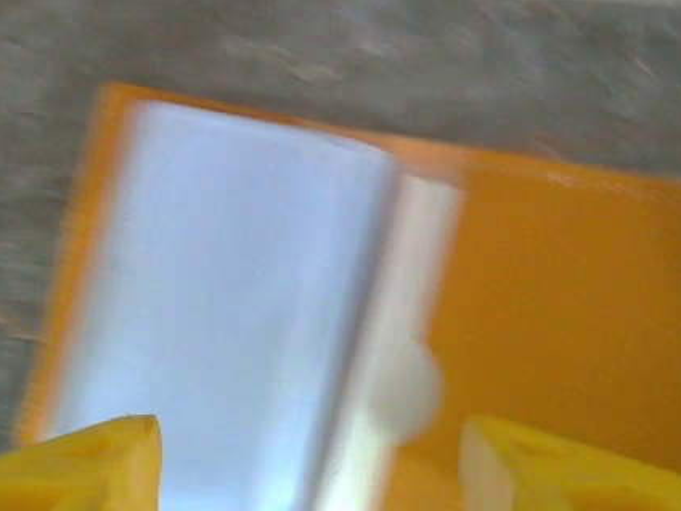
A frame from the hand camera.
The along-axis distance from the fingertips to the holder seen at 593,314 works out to 3.1 cm.
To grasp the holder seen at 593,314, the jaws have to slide right.
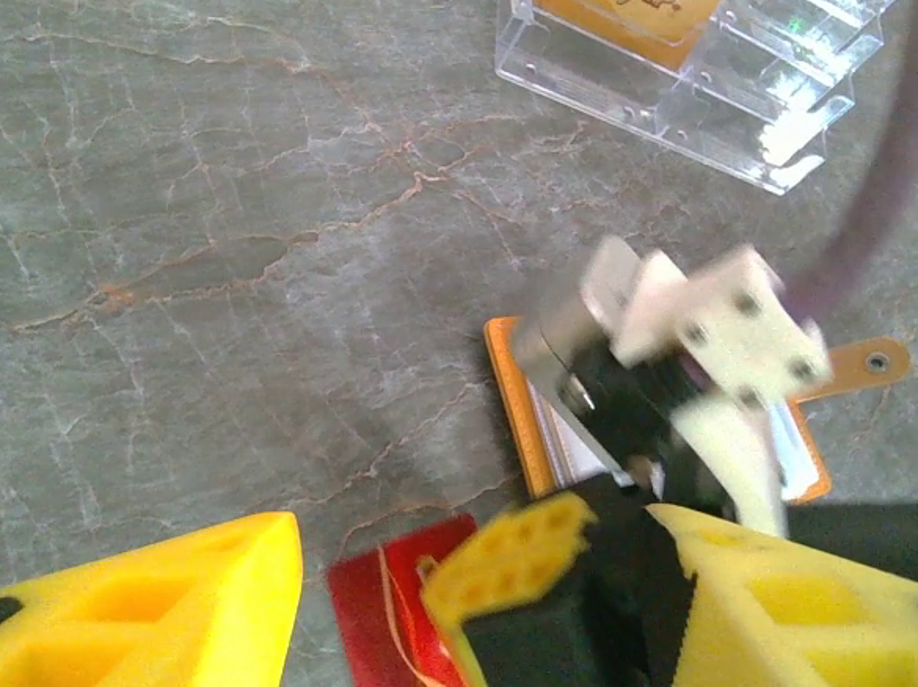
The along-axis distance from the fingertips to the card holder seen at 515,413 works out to 11.8 cm.
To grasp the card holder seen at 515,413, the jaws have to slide right.
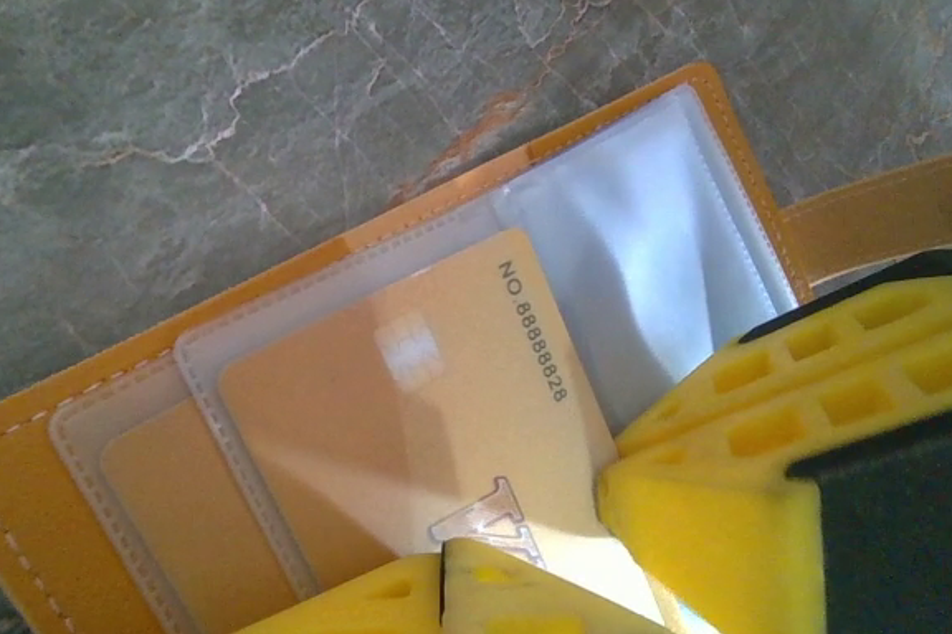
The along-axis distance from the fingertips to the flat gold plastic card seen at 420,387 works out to 1.8 cm.
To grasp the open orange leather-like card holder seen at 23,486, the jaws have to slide left.
